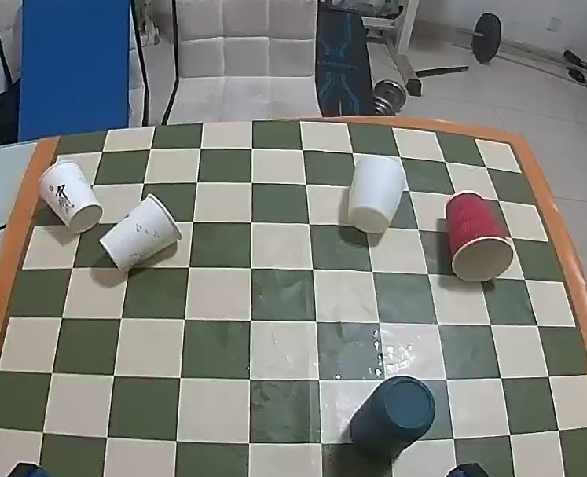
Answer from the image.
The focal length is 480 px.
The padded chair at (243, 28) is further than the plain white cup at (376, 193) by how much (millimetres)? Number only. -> 648
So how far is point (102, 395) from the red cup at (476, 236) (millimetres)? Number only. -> 504
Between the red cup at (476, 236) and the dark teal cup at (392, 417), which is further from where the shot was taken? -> red cup
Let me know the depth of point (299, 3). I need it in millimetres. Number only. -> 1246
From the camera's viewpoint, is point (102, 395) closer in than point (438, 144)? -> Yes
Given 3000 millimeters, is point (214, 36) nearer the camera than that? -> Yes
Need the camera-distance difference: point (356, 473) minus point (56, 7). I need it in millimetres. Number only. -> -583
